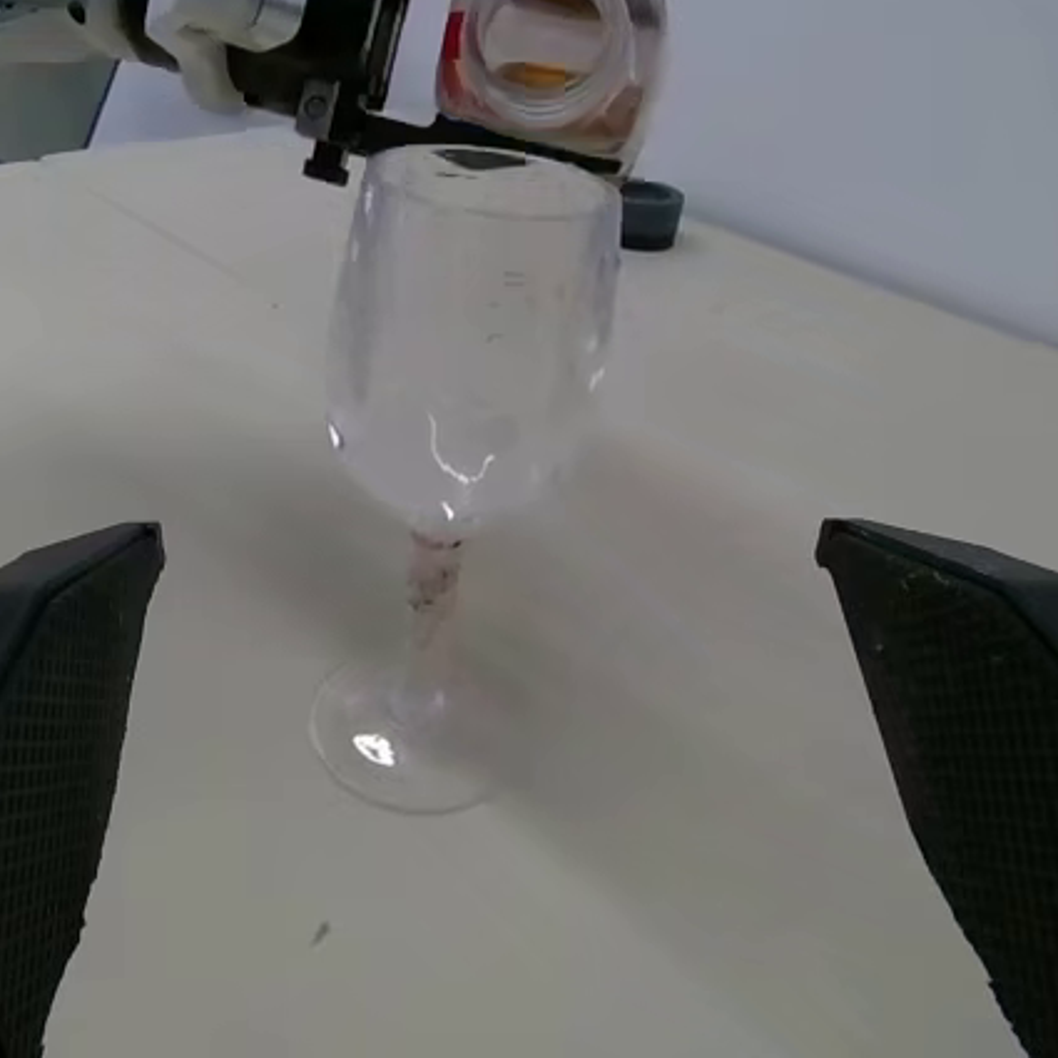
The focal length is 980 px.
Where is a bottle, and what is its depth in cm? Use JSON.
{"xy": [551, 56], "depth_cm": 24.0}
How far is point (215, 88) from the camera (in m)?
0.254
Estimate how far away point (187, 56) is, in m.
0.236
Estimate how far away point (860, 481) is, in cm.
45.9
